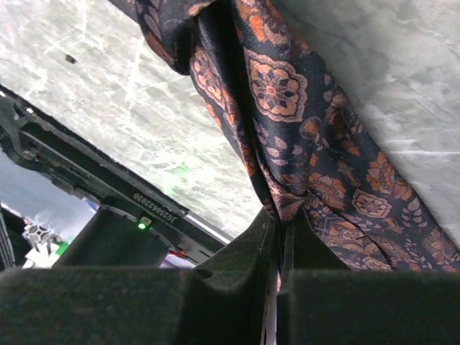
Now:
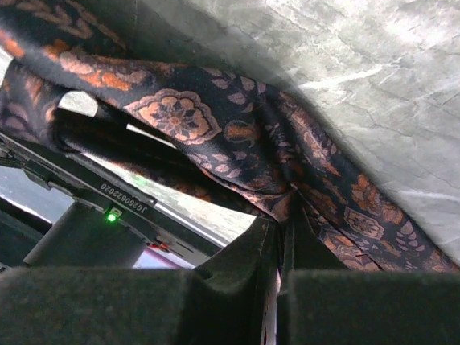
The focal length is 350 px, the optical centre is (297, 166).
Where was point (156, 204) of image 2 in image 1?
[186, 215]
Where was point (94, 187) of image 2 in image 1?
[127, 196]
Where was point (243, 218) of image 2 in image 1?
hidden
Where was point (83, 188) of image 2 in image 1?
[115, 196]
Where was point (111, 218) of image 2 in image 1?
[141, 227]
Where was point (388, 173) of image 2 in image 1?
[458, 217]
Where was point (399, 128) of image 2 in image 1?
out of view
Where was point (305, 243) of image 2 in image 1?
on the gripper
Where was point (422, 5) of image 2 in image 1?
out of view
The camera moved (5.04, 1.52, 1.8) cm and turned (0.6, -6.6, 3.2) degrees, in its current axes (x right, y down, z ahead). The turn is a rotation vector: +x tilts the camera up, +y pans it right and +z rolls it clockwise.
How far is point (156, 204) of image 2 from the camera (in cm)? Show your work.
Same point in image 1: (186, 215)
Lens distortion: small
With the camera's turn undone = (186, 215) rotated by (-0.6, 6.6, -3.2) degrees = (232, 222)
Shift in x = 232 - 156 = 76 px
Pixels from centre = 232 - 297 = -65 px
Depth = (focal length * move right - pixels from centre * move ahead) / shift = (350 * 5.04 - (-65) * 1.8) / 76 = (1764 - (-117)) / 76 = 1881 / 76 = 24.8 cm
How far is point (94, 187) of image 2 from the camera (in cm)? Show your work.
Same point in image 1: (127, 196)
Lens distortion: small
With the camera's turn undone = (127, 196) rotated by (-0.6, 6.6, -3.2) degrees = (176, 206)
Shift in x = 176 - 94 = 82 px
Pixels from centre = 176 - 297 = -121 px
Depth = (focal length * move right - pixels from centre * move ahead) / shift = (350 * 5.04 - (-121) * 1.8) / 82 = (1764 - (-217.8)) / 82 = 1981.8 / 82 = 24.2 cm
